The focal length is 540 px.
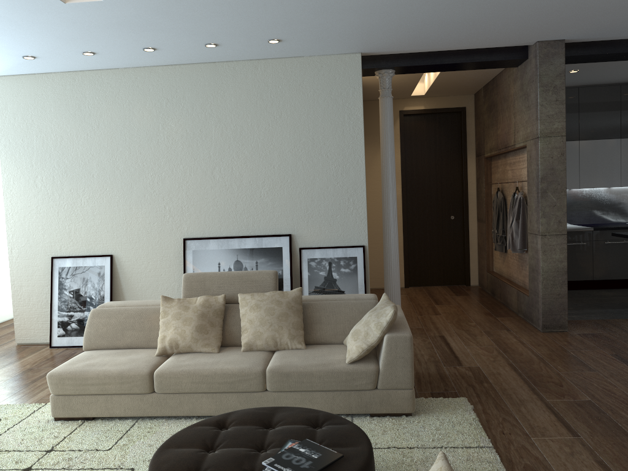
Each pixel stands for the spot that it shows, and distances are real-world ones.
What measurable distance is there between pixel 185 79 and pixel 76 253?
227 cm

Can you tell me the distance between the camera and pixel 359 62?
223 inches

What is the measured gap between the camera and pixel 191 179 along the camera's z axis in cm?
588

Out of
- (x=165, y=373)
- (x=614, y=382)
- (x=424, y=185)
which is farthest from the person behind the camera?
(x=424, y=185)

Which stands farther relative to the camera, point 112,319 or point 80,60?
point 80,60

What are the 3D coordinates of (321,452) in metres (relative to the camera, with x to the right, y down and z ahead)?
(0.03, 0.98, 2.45)

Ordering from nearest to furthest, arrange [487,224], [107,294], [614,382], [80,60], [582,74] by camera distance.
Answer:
1. [614,382]
2. [80,60]
3. [107,294]
4. [582,74]
5. [487,224]

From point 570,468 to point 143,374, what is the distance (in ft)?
8.91

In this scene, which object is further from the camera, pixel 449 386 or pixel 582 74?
pixel 582 74

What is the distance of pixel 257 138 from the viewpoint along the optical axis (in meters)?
5.79

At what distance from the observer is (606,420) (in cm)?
352

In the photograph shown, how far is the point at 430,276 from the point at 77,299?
5.27 meters

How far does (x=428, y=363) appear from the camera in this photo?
4850 millimetres

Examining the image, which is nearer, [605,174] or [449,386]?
[449,386]

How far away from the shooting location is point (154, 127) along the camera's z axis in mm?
5869

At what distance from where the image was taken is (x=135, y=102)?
19.2ft

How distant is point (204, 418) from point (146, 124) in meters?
3.40

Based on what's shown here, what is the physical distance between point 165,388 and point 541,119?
4.42m

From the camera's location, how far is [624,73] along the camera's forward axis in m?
7.31

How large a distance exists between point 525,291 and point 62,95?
5684 mm

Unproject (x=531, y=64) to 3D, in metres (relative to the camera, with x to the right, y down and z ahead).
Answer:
(2.28, -1.79, 5.71)

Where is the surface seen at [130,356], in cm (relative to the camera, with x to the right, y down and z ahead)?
(-139, 91, 411)

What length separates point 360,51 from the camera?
5.62 m
